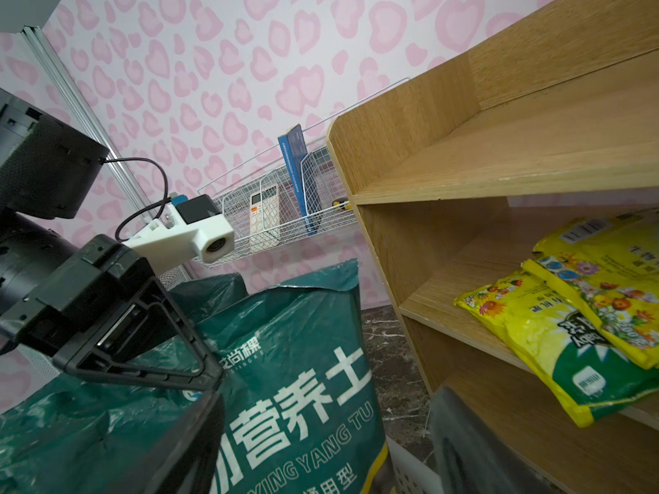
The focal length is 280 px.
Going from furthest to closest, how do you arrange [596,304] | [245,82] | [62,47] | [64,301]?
[62,47] → [245,82] → [596,304] → [64,301]

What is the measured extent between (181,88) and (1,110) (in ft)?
2.00

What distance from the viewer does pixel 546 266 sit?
249 millimetres

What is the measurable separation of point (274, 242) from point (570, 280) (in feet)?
1.62

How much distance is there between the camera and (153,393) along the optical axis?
18.0 cm

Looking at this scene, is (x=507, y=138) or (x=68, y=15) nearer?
(x=507, y=138)

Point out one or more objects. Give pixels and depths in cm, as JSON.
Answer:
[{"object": "yellow fertilizer bag", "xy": [598, 316], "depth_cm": 19.5}]

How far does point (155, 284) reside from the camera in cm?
19.2

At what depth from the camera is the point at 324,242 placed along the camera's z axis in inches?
29.11

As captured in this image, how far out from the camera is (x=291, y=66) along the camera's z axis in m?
0.58

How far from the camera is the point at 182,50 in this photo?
2.084 ft

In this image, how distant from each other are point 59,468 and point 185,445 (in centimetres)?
15.7

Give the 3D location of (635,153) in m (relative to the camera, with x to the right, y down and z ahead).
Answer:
(0.148, -0.042, 0.138)

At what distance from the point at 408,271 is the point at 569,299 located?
0.559 feet

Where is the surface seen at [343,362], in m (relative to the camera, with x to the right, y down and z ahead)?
(0.009, 0.074, 0.191)

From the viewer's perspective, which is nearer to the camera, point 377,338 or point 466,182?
point 466,182

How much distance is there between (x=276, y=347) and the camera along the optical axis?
7.52 inches

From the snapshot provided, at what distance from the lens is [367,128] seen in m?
0.32
